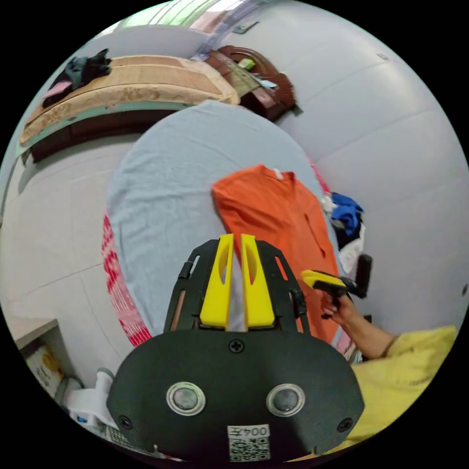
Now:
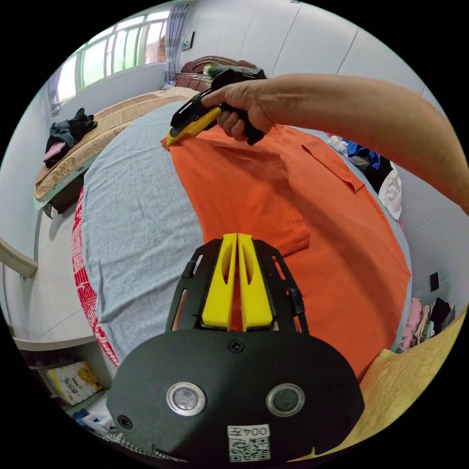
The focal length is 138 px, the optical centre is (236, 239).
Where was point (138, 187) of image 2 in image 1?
[181, 255]
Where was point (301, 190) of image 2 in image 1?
[293, 268]
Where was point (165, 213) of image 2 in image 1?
hidden
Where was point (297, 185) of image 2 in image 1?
[291, 263]
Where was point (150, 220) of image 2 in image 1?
hidden
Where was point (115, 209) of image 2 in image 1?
[159, 279]
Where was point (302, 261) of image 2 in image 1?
hidden
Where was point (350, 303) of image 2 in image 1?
hidden
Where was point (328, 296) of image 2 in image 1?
hidden
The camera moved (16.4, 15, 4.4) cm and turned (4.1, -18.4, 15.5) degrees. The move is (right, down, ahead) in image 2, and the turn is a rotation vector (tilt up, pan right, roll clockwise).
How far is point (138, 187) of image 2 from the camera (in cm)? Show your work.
Match in image 1: (181, 255)
Lens distortion: too large to triangulate
Estimated depth ~ 19.5 cm
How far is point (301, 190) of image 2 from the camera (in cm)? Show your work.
Match in image 1: (293, 268)
Lens distortion: too large to triangulate
Estimated depth ~ 26.5 cm
